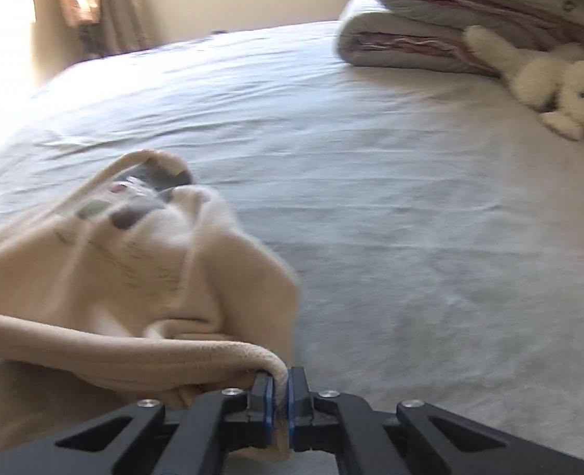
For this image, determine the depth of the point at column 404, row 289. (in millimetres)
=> 277 mm
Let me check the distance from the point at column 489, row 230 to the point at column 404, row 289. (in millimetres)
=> 116 mm
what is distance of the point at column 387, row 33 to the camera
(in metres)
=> 0.717 m
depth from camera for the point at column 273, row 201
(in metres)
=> 0.395 m
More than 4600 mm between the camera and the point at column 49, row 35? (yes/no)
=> no
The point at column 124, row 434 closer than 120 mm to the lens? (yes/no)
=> yes
